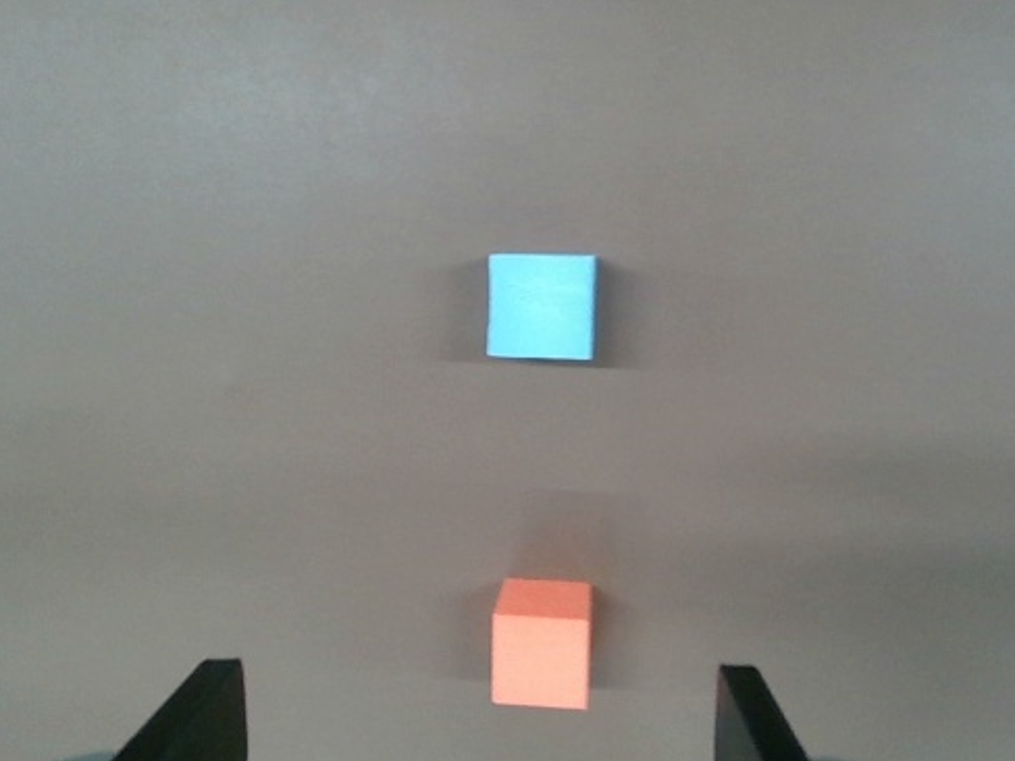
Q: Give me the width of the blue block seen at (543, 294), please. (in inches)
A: Approx. 2.4 inches.
